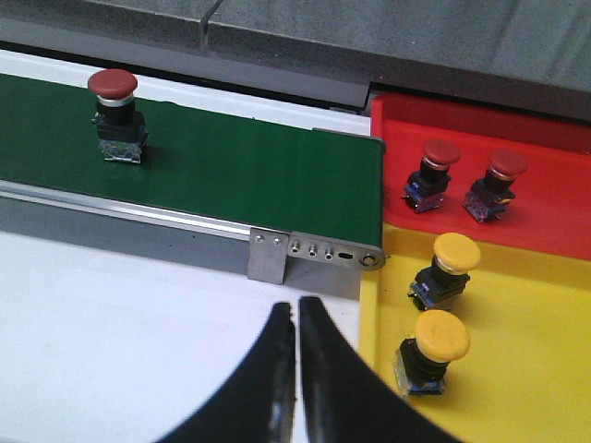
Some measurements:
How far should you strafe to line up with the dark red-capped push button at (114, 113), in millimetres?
It comes to 151 millimetres left.

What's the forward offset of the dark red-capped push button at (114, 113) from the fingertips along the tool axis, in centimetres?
Roughly 27.9 centimetres.

